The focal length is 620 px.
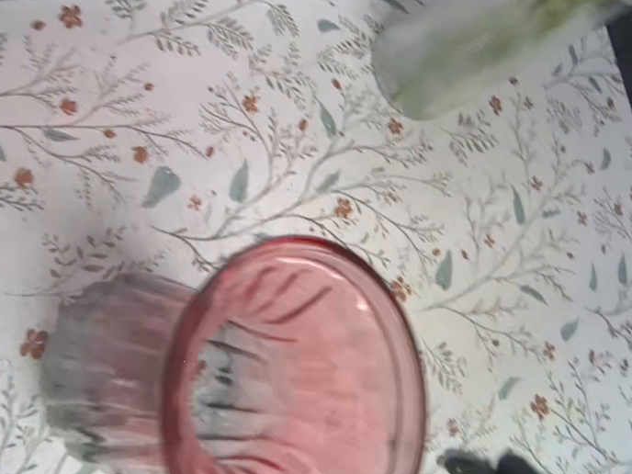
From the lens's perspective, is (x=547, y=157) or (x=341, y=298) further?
(x=547, y=157)

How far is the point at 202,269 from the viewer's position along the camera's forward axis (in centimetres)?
42.1

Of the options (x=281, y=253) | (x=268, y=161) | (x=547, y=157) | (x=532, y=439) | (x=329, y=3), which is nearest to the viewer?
(x=281, y=253)

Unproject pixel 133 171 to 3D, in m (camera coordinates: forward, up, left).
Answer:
(0.401, 0.041, 0.123)

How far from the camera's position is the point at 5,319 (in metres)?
0.350

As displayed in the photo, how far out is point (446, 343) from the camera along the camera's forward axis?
1.738ft

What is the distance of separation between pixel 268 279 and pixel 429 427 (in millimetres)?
328

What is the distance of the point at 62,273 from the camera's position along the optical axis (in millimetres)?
369

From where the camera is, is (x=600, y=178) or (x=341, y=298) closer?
(x=341, y=298)

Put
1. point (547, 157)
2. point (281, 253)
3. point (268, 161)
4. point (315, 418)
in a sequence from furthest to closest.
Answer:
1. point (547, 157)
2. point (268, 161)
3. point (315, 418)
4. point (281, 253)

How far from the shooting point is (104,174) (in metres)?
0.389

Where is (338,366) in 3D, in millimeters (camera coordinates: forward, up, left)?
(243, -43, -6)

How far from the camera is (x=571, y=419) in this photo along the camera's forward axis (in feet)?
1.949

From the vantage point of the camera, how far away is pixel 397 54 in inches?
19.91

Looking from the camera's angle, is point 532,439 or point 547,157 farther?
point 547,157

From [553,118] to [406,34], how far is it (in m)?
0.222

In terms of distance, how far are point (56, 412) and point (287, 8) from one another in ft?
1.072

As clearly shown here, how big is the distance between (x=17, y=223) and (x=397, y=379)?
249 mm

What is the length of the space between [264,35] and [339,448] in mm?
323

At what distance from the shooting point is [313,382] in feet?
0.814

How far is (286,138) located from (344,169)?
0.056m

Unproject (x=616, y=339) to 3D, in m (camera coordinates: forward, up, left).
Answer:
(0.643, -0.083, -0.273)

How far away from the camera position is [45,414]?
1.164ft
